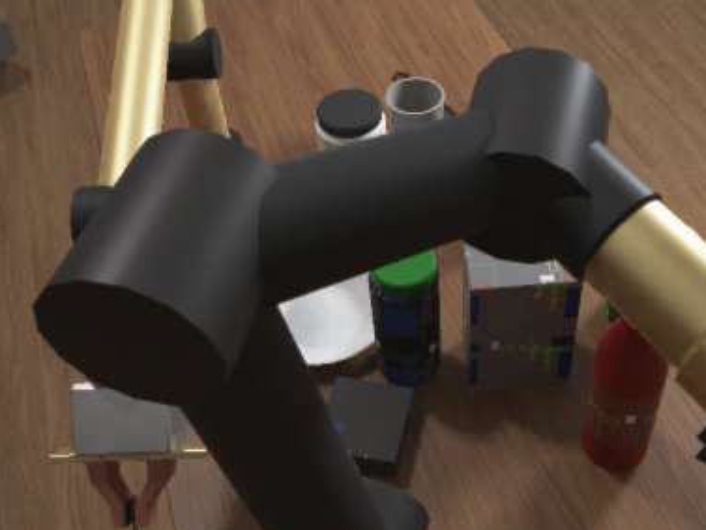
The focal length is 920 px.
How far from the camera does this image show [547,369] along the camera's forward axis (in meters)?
0.868

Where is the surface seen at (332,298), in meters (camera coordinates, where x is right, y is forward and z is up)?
(-0.020, 0.980, -0.034)

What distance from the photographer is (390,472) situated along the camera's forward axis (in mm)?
837

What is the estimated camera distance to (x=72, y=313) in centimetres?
38.6

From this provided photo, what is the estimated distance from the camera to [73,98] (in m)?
2.604

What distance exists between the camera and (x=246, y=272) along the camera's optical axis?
396 millimetres

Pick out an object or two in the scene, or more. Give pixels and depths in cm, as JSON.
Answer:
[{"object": "jar", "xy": [407, 319], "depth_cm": 82.0}, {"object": "box", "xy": [517, 323], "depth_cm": 81.3}, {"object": "bottle", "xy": [622, 397], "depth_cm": 74.0}]

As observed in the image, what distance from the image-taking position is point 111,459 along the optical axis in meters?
0.718

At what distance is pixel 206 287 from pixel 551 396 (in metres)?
0.574

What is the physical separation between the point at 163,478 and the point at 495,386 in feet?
1.073

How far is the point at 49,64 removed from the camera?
107.02 inches

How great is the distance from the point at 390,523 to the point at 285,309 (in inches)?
15.63

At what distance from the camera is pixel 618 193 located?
0.458 m

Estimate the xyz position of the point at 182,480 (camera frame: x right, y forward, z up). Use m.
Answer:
(-0.150, 0.864, -0.191)

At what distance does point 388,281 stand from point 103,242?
43.7 centimetres
